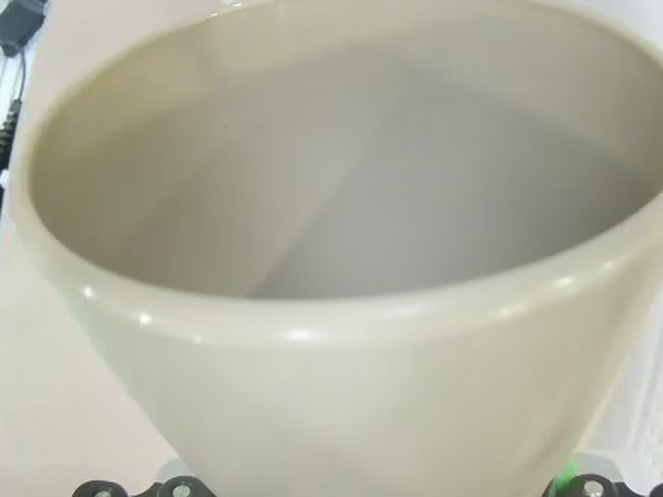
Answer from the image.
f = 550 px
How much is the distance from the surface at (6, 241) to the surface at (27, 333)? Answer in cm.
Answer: 6.4
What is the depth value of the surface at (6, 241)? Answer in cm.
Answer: 33.5
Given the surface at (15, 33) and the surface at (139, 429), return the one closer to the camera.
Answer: surface at (139, 429)
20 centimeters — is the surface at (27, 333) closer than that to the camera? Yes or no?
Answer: no
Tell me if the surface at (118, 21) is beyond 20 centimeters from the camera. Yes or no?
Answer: yes
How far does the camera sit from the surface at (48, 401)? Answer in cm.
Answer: 32.7
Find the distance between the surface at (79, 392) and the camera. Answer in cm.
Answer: 31.9
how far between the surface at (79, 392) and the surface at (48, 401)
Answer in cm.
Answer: 3.2
